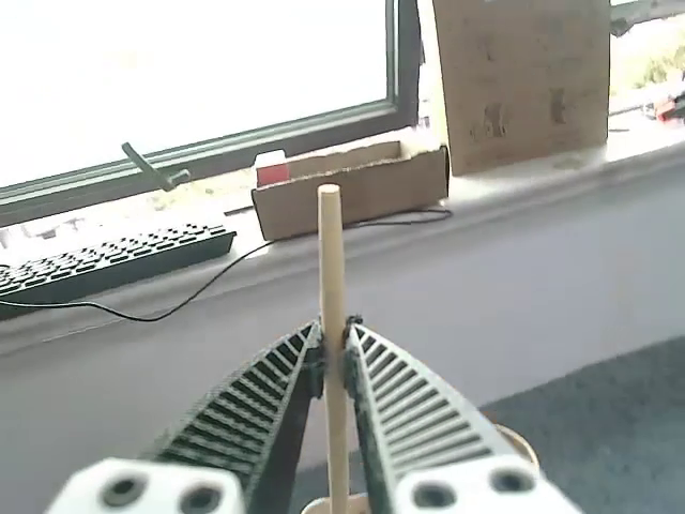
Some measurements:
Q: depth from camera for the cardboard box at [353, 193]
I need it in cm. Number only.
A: 43.1
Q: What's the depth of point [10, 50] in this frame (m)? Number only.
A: 0.590
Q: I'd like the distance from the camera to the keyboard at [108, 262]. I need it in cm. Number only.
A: 41.3
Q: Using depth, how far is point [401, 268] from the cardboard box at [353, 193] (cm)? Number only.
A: 11.7
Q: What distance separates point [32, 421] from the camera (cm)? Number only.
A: 45.0
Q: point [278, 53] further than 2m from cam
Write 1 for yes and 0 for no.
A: 0
